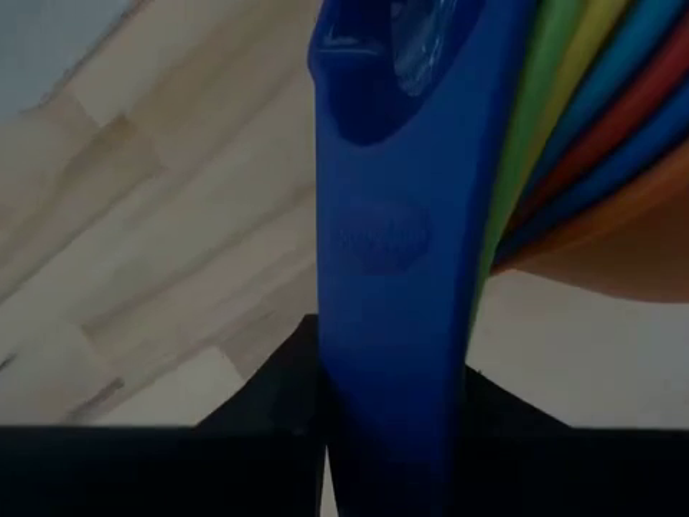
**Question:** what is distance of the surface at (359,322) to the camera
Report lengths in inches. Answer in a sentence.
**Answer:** In this image, the depth of the surface at (359,322) is roughly 2.7 inches.

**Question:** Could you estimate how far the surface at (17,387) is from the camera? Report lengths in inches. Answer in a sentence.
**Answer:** Along the camera's viewing axis, the surface at (17,387) is 8.5 inches out.

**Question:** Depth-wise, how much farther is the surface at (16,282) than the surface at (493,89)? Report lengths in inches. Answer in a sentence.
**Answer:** Along the optical axis, the surface at (16,282) is offset behind the surface at (493,89) by 6.0 inches.

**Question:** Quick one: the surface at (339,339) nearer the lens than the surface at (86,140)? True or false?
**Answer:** True.

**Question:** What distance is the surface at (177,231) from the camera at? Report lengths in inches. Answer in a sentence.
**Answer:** From where the picture was taken, the surface at (177,231) is about 7.3 inches away.

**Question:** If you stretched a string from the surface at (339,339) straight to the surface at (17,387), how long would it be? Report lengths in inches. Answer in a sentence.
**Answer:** The surface at (17,387) lies at a distance from the surface at (339,339) of about 8.6 inches.

